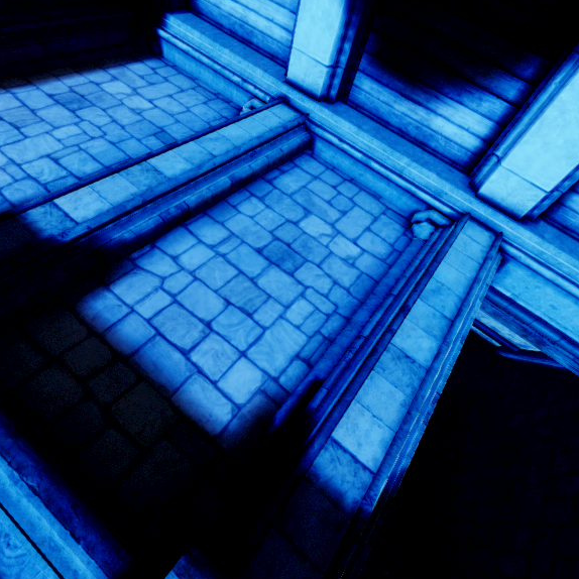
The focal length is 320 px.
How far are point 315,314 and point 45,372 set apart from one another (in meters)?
2.29

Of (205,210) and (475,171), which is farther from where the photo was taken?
(475,171)

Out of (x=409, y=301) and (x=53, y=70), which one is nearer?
(x=409, y=301)

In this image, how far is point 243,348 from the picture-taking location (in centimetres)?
287

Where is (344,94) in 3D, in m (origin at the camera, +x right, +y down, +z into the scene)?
(0.81, -2.86, 4.89)

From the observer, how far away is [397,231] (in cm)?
429

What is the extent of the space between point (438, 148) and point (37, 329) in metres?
5.09

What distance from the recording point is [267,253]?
3588 mm

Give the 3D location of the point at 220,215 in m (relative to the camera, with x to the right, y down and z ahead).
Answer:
(-0.80, -0.85, 3.77)

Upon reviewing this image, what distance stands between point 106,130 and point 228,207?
6.33 ft

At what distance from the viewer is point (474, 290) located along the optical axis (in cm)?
336

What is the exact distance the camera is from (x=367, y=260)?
3.86 meters

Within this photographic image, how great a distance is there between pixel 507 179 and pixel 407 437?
10.8 feet

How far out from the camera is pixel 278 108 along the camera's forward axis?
4708 millimetres

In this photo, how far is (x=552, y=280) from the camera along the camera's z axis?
3.91 m

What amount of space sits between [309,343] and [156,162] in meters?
2.48

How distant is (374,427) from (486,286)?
240 cm

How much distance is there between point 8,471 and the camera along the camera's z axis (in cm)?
177

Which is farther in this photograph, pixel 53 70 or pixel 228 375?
pixel 53 70

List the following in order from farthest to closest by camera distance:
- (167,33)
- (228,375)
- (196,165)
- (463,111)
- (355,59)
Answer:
1. (167,33)
2. (355,59)
3. (463,111)
4. (196,165)
5. (228,375)

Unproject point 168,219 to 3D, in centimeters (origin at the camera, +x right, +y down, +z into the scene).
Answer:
(-123, -71, 334)

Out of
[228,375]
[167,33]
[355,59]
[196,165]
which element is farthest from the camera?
[167,33]

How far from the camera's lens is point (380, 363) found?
2648mm
